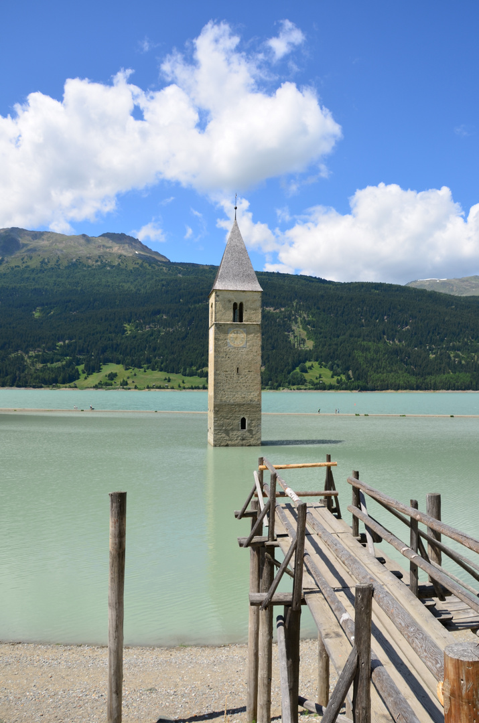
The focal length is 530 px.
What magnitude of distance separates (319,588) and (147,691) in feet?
12.1

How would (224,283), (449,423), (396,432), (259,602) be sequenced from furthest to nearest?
1. (449,423)
2. (396,432)
3. (224,283)
4. (259,602)

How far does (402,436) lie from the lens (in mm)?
46312

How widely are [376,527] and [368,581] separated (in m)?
2.53

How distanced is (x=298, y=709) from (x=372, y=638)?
141 inches

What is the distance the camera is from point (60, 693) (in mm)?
7965

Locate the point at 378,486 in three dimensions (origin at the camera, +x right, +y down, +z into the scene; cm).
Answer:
(598, 539, 2288)

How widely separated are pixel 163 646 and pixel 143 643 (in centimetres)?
41

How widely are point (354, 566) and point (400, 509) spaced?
5.82 feet

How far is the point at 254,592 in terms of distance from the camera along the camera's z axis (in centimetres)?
759

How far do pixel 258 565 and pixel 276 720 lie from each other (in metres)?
2.13

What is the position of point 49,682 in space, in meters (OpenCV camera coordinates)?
(-2.94, 4.96, 8.19)

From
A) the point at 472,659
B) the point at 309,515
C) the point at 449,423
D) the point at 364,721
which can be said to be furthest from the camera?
the point at 449,423

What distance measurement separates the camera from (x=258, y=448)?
1415 inches

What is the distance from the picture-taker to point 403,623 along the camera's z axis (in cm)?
398

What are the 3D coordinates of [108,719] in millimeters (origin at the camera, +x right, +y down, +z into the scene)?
(-1825, 4976, 7375)

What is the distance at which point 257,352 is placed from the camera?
1427 inches

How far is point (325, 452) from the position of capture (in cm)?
3375

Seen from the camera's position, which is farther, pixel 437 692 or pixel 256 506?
pixel 256 506

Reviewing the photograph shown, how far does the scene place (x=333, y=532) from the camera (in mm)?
8688

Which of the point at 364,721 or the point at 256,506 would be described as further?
the point at 256,506

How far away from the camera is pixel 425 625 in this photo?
523 centimetres

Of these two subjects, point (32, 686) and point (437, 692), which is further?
point (32, 686)
